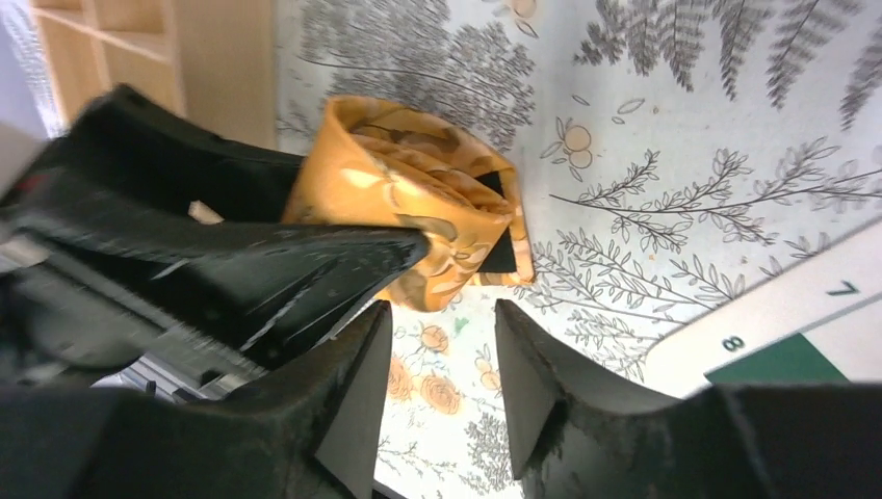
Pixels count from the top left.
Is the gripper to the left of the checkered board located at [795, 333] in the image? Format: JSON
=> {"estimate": true}
